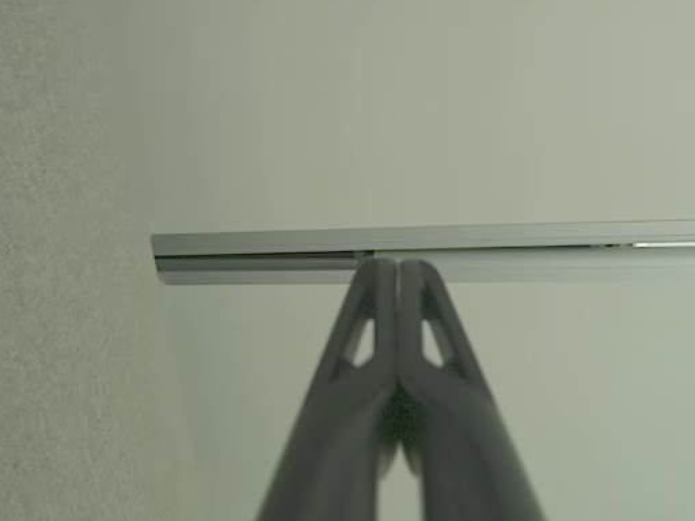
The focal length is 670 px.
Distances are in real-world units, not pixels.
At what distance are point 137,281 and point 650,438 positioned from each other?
621mm

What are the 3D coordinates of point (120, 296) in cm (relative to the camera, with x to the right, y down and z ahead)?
(-12.1, 1.9, 37.4)

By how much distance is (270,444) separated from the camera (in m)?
0.855

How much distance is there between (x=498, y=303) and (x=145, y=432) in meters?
0.419

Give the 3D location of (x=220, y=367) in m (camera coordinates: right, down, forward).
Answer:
(-0.147, 0.125, 0.813)

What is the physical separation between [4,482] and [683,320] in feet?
2.145

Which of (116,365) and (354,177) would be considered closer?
(116,365)

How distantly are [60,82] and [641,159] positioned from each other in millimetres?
521

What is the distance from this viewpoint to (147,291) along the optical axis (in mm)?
415

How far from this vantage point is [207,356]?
80.9 cm

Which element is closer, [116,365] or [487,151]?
[116,365]

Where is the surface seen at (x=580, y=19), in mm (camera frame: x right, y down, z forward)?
(212, -220, 581)

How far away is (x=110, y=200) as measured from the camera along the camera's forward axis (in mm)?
369

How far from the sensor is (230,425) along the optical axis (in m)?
0.850

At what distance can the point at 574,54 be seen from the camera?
1.951ft

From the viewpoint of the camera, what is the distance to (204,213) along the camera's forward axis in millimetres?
732

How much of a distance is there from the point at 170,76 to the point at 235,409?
0.402 meters

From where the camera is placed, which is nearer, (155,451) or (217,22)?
(155,451)

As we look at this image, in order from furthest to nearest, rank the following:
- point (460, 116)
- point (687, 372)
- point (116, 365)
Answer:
1. point (687, 372)
2. point (460, 116)
3. point (116, 365)

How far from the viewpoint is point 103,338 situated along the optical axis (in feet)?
1.160

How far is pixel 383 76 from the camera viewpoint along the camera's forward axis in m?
0.642

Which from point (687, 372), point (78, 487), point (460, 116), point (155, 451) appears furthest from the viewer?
point (687, 372)

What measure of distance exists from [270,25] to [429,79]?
0.525 feet
